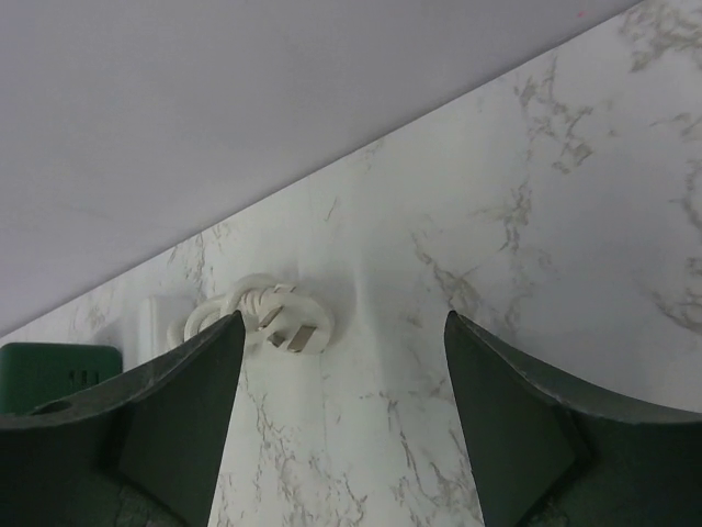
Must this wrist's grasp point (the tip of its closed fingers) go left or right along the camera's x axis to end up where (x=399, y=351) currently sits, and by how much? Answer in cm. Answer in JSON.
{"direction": "right", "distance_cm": 2.2}

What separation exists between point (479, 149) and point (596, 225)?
5.3 cm

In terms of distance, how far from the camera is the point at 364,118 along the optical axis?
19.0 cm

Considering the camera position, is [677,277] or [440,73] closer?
[677,277]

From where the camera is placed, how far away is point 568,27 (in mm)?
150

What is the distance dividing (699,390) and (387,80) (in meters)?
0.143

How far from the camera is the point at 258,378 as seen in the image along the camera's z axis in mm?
223

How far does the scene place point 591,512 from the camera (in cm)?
6.5

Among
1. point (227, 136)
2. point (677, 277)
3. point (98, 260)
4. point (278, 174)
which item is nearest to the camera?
point (677, 277)

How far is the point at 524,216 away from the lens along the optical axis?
0.151m

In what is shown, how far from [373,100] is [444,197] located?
0.051 meters

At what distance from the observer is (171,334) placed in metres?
0.238

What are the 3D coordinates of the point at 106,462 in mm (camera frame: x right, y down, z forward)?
(-38, 31, 66)

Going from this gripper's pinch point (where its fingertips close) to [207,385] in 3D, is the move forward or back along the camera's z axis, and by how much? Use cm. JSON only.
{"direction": "back", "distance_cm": 3.7}

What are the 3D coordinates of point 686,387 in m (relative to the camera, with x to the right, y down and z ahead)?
(0.091, 0.033, 0.115)

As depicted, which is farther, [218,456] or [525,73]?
[525,73]

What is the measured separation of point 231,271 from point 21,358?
115 millimetres

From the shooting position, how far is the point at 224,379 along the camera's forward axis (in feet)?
0.415

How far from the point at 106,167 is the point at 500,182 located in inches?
7.16

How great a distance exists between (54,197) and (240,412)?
0.501 ft

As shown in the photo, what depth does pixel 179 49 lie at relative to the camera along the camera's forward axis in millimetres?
144

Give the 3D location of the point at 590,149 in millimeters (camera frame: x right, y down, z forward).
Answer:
(80, -38, 142)

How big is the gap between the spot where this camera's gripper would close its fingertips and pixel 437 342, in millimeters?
39

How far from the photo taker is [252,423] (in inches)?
8.60

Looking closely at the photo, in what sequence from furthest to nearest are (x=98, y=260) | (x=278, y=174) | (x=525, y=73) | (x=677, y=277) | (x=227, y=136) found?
(x=98, y=260)
(x=278, y=174)
(x=227, y=136)
(x=525, y=73)
(x=677, y=277)

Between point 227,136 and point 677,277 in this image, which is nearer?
point 677,277

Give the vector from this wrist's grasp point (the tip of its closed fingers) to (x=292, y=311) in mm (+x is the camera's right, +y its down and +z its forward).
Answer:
(-22, -1, 33)
